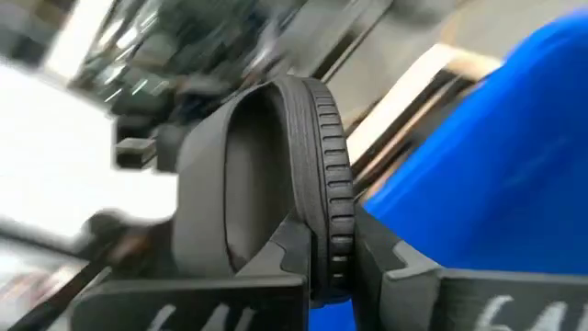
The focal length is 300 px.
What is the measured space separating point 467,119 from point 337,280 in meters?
0.300

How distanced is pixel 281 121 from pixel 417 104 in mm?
616

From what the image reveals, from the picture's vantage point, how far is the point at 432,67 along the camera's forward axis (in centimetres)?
69.5

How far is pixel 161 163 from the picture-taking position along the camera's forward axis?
1.121ft

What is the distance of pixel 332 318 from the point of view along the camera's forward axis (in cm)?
39.5

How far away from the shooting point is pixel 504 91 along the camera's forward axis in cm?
30.7

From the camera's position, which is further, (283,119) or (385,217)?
(385,217)

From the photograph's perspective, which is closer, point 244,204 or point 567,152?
point 244,204

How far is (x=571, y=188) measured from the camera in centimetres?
36.9

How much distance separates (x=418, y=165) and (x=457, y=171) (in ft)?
0.192

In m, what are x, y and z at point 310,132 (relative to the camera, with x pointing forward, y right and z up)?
(0.103, 0.004, 0.011)

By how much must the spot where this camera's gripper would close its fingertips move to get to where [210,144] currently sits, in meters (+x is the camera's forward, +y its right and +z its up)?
(0.023, -0.050, 0.028)

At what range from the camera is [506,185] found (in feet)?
1.244

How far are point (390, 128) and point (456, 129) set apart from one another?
0.368 metres

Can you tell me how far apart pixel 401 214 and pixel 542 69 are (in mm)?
209

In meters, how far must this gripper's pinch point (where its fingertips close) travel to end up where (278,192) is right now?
0.028

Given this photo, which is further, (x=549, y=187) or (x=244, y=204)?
(x=549, y=187)

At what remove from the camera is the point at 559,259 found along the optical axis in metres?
0.351

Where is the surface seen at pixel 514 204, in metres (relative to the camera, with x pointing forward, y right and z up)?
(0.399, 0.289, -0.052)

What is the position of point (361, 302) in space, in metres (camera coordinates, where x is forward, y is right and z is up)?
(0.079, 0.016, -0.036)

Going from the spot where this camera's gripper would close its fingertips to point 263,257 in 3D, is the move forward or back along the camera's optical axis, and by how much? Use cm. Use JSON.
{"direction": "back", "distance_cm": 4.2}

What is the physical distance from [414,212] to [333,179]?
30.6cm

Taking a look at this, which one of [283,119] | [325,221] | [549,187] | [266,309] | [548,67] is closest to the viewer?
[266,309]

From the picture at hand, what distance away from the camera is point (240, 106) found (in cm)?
13.4

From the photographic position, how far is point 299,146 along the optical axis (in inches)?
3.99

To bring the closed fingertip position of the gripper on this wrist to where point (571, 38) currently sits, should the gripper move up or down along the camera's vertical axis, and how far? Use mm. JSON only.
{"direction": "up", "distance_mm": 142}

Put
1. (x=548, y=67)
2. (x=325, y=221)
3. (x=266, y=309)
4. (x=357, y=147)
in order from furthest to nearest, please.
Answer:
1. (x=357, y=147)
2. (x=548, y=67)
3. (x=325, y=221)
4. (x=266, y=309)
